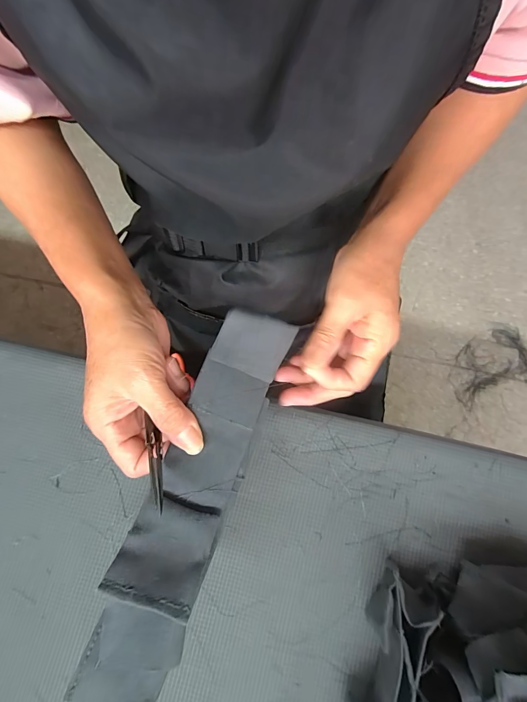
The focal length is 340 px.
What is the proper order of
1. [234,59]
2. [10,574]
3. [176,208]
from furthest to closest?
[10,574] > [176,208] > [234,59]

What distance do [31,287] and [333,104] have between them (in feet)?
4.359

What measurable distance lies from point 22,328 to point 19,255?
0.870 feet

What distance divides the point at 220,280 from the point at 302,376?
115 mm

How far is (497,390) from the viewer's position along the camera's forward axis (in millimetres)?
1185

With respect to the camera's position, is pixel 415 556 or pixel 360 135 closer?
pixel 360 135

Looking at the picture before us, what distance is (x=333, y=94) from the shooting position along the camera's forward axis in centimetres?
16.5

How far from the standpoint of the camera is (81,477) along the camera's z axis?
0.299 m

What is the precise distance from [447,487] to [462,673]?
129mm

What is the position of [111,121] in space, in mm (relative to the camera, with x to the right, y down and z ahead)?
(-78, -116, 177)

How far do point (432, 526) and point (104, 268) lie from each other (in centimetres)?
33.1

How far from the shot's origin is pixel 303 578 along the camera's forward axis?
0.278 m

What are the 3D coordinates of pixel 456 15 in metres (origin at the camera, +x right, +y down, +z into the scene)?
(0.079, -0.137, 0.148)

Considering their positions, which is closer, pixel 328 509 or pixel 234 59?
pixel 234 59

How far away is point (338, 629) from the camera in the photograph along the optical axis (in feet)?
0.882

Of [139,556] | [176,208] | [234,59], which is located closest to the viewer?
[234,59]

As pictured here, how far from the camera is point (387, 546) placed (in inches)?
11.28

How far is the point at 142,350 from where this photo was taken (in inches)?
7.73

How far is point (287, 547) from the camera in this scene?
0.933 ft

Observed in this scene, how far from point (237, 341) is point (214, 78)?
0.401ft

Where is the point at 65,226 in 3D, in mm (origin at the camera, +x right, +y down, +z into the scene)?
(-133, -83, 229)

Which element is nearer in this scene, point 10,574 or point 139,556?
point 139,556

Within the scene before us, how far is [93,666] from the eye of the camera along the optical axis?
164 mm
